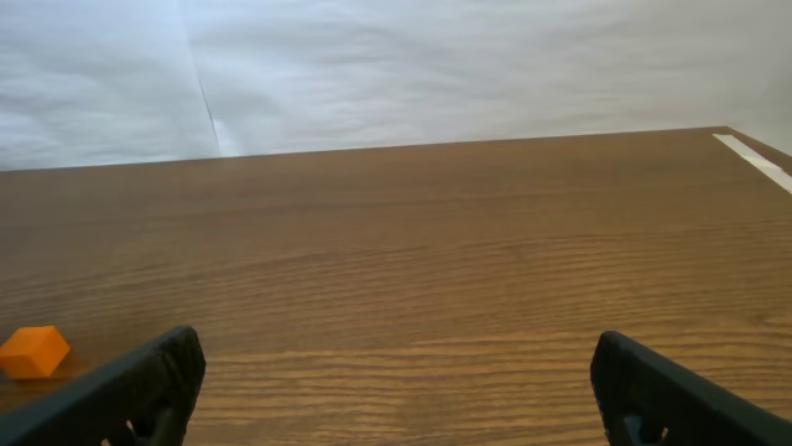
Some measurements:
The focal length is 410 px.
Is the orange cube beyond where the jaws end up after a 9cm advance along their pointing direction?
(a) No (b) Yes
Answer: b
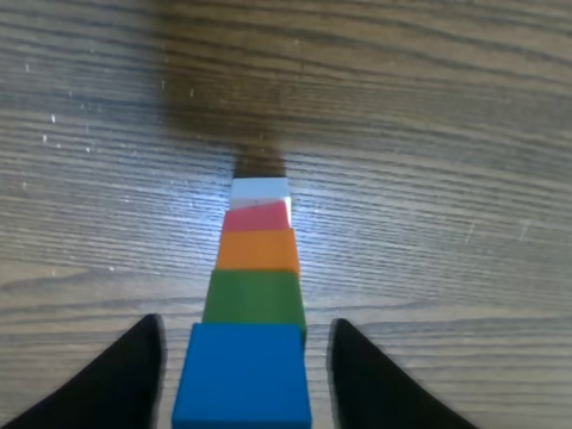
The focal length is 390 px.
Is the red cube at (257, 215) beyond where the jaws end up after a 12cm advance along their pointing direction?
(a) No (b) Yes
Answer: a
